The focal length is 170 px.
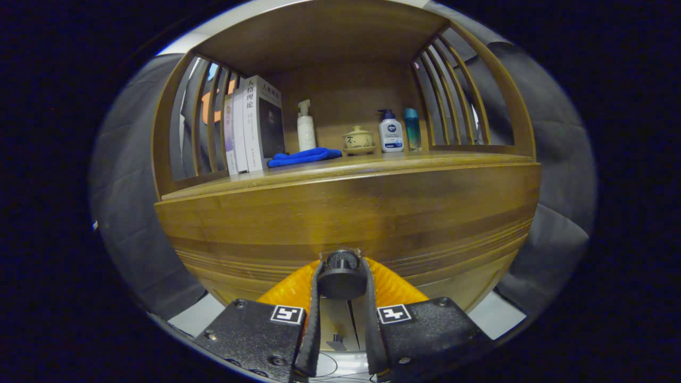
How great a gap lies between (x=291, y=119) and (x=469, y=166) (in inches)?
18.20

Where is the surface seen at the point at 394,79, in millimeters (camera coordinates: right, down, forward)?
(151, -404, 393)

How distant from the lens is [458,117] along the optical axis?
0.268 metres

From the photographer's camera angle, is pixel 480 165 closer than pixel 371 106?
Yes

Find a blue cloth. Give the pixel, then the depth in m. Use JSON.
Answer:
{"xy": [303, 157], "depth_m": 0.338}

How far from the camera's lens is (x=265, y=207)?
5.30 inches

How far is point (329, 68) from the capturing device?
0.385 meters

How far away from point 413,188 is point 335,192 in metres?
0.061

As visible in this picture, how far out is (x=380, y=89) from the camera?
15.94 inches

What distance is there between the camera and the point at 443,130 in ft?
1.128

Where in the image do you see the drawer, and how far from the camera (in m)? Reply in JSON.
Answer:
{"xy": [345, 212], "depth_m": 0.135}

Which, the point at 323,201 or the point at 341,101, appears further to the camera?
the point at 341,101

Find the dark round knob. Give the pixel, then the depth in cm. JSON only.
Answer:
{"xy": [341, 274], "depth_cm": 10.1}

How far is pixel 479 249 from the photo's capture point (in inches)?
5.69

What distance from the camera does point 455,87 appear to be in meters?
0.224

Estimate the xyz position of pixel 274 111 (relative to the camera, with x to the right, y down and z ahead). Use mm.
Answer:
(-187, -250, 377)

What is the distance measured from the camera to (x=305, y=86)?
0.402 metres

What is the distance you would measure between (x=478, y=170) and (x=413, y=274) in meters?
0.136

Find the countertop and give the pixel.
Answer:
[372, 162]

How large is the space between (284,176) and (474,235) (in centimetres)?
20.1

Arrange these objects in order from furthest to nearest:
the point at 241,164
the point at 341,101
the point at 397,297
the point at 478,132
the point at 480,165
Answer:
the point at 341,101, the point at 241,164, the point at 478,132, the point at 480,165, the point at 397,297
